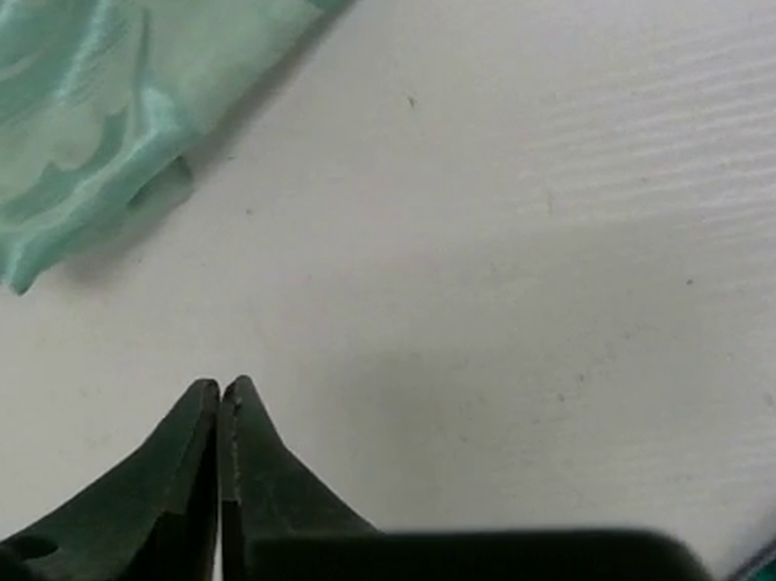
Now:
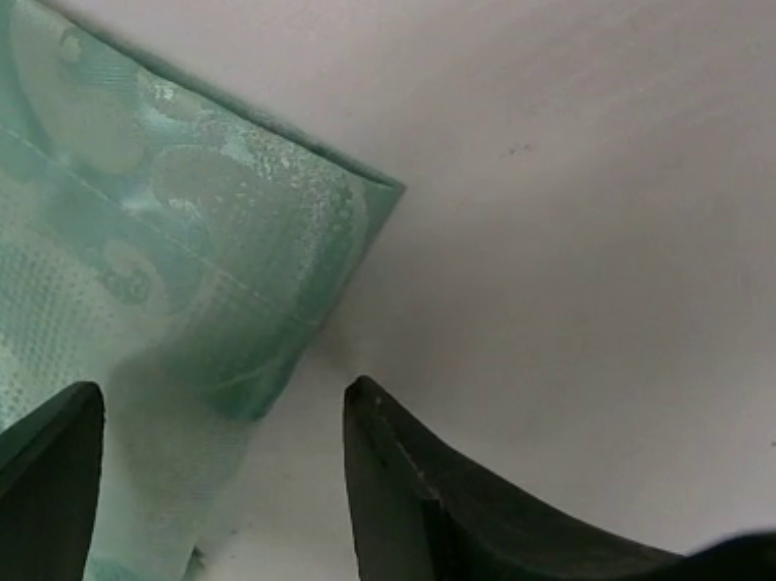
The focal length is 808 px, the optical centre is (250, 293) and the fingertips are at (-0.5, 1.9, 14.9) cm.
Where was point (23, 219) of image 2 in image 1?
out of view
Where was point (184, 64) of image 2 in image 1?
out of view
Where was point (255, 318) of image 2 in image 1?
out of view
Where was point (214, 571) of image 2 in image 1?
[200, 194]
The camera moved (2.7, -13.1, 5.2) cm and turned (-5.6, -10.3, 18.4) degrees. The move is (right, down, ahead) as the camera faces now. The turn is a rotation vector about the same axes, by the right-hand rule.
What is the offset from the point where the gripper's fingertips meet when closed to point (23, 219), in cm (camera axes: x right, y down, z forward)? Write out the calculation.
In image 1: out of view, so can't triangulate
Estimated depth ≈ 16.4 cm
Right of the camera = (x - centre x) · depth / focal length = (23 - 250) · 16.4 / 808 = -4.6 cm
Down from the camera = (y - centre y) · depth / focal length = (219 - 293) · 16.4 / 808 = -1.5 cm
Offset = (right, down, depth) - fingertips = (-4.6, -1.5, 16.4) - (-0.5, 1.9, 14.9) = (-4.1, -3.4, 1.5) cm
Between the fingers? no
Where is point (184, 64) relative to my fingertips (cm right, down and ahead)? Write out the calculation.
In image 1: out of view, so can't triangulate
Estimated depth ≈ 13.3 cm
Right of the camera = (x - centre x) · depth / focal length = (184 - 250) · 13.3 / 808 = -1.1 cm
Down from the camera = (y - centre y) · depth / focal length = (64 - 293) · 13.3 / 808 = -3.8 cm
Offset = (right, down, depth) - fingertips = (-1.1, -3.8, 13.3) - (-0.5, 1.9, 14.9) = (-0.6, -5.7, -1.6) cm
Between the fingers? no
